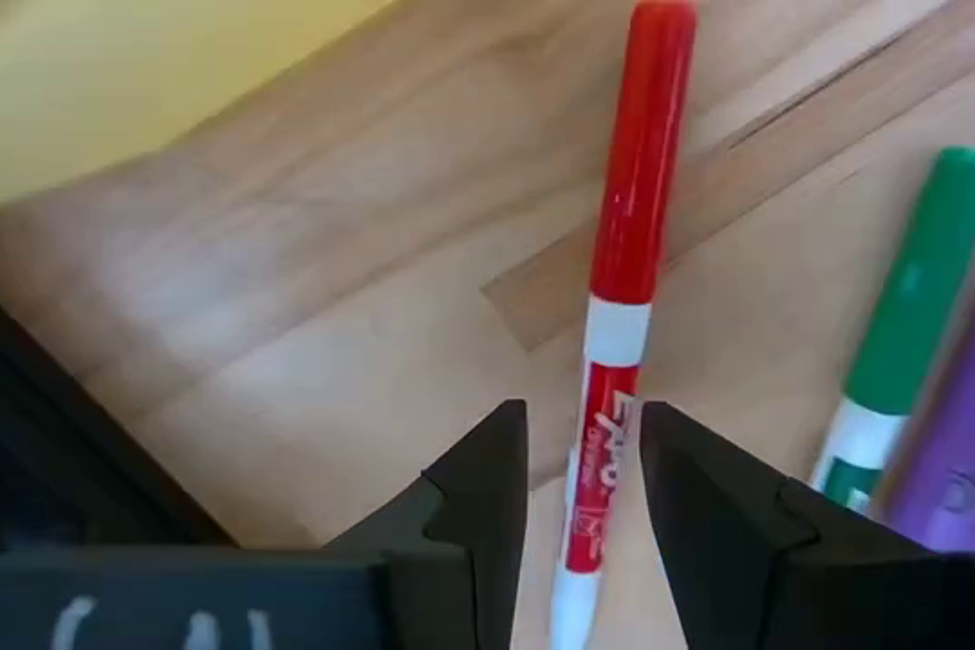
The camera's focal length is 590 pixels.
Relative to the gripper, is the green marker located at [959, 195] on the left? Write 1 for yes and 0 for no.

0

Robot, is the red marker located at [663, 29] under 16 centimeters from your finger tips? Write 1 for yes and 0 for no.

1

